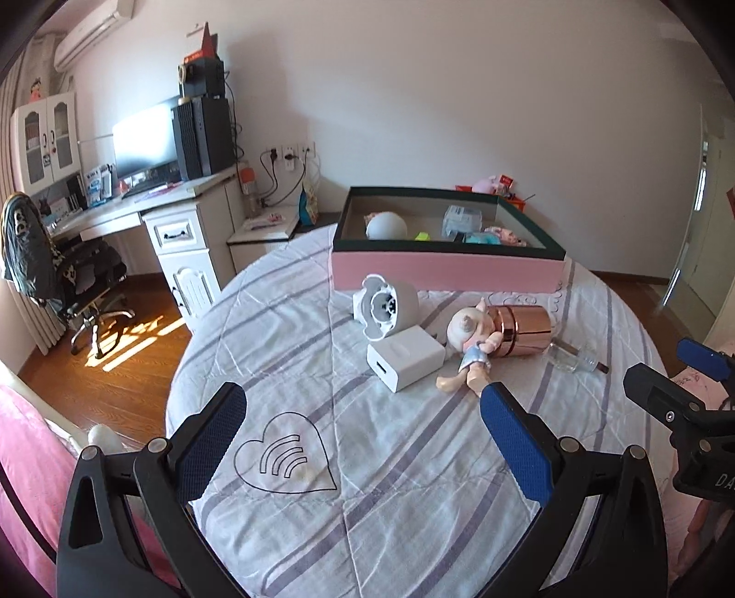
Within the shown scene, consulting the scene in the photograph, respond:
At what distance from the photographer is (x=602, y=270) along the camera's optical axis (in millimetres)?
1618

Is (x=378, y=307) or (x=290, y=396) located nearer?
(x=290, y=396)

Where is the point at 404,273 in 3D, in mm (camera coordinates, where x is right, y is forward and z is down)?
(47, 303, -31)

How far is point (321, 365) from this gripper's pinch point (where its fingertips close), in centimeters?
10.0

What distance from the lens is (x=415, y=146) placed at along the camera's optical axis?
1.25 metres

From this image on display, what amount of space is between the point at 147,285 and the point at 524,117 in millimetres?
2696

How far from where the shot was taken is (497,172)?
4.277 feet

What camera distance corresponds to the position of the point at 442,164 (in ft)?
4.28

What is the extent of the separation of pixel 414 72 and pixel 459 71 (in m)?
0.24

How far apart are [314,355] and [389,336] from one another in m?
0.07

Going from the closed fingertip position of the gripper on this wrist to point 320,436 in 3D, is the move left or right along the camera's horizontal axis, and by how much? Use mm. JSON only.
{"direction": "left", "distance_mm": 26}

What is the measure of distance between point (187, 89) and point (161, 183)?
19.97 inches

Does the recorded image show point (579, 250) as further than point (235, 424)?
Yes

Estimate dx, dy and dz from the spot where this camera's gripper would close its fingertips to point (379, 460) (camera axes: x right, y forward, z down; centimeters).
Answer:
(1.2, 2.7, 6.4)

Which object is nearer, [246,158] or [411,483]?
[411,483]

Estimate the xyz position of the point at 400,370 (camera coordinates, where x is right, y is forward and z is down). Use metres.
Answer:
(0.028, 0.195, 0.048)

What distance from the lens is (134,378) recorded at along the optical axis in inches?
40.15

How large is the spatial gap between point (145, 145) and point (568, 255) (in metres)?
2.71

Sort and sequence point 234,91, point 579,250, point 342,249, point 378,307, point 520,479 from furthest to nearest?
point 579,250
point 234,91
point 342,249
point 378,307
point 520,479

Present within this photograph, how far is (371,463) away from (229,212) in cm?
127.0

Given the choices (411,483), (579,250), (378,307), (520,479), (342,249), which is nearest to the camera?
(520,479)

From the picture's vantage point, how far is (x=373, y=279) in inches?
9.17

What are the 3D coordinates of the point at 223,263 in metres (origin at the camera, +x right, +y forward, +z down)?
(-0.600, 1.125, -0.169)

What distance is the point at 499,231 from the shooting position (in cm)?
35.6

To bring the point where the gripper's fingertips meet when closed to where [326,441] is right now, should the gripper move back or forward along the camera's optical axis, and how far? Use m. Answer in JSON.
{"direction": "forward", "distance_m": 0.038}

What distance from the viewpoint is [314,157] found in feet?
4.24

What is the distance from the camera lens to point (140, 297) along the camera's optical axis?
155.9 cm
